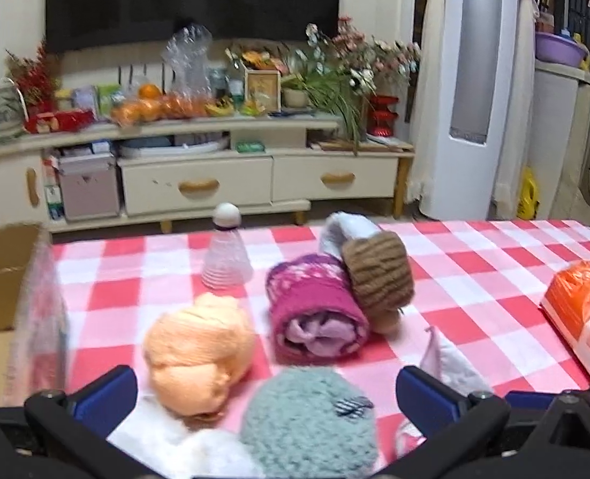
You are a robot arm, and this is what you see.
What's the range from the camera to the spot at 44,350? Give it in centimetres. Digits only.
20.3
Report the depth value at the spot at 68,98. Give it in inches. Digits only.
50.4
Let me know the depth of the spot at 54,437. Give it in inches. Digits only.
2.6
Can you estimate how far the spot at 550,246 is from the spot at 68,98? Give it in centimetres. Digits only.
156.2
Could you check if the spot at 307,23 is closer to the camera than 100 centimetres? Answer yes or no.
no
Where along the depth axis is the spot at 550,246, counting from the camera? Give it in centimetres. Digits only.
56.5
